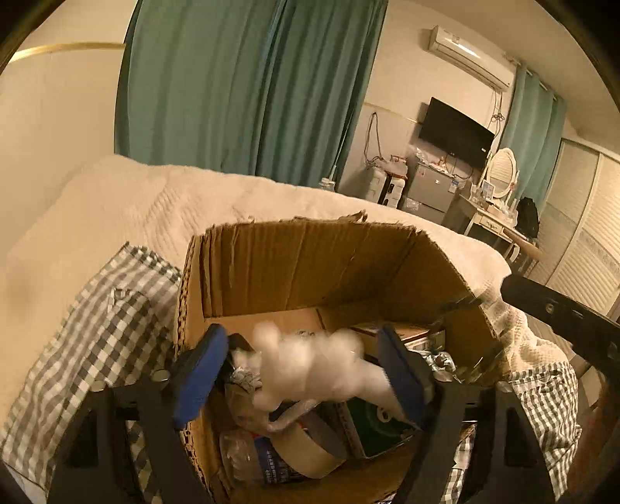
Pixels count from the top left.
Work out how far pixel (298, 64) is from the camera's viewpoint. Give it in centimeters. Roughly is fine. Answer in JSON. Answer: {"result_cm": 137}
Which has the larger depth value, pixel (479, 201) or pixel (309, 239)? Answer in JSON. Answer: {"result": "pixel (479, 201)"}
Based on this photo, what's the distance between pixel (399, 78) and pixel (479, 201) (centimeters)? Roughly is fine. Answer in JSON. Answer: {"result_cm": 130}
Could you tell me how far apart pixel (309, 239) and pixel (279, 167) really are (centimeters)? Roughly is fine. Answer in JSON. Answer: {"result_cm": 184}
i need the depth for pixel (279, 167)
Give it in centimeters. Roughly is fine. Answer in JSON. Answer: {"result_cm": 190}
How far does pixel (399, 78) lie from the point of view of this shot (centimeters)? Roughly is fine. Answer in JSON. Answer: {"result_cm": 144}
